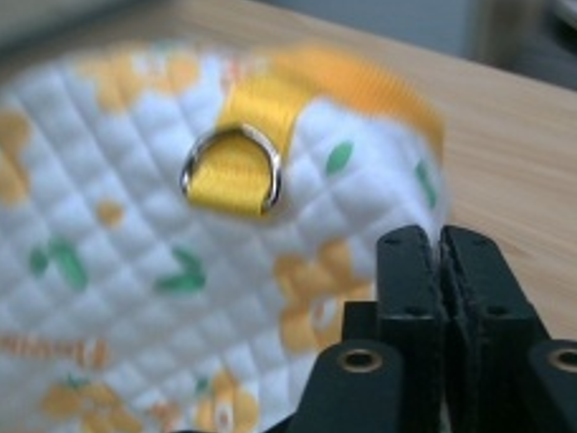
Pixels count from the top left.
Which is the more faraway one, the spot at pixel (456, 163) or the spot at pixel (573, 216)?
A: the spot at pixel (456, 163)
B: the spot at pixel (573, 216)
A: the spot at pixel (456, 163)
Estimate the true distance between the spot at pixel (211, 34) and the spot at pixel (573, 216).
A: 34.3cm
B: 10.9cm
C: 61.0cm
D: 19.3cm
A: 34.3cm
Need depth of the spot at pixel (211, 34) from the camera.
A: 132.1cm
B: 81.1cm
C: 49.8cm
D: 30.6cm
C: 49.8cm
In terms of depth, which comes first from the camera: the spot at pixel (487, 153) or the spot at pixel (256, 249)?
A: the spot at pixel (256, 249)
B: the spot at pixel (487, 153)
A: the spot at pixel (256, 249)
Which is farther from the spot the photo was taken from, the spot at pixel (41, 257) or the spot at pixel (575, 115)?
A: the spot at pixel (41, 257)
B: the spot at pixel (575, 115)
B: the spot at pixel (575, 115)
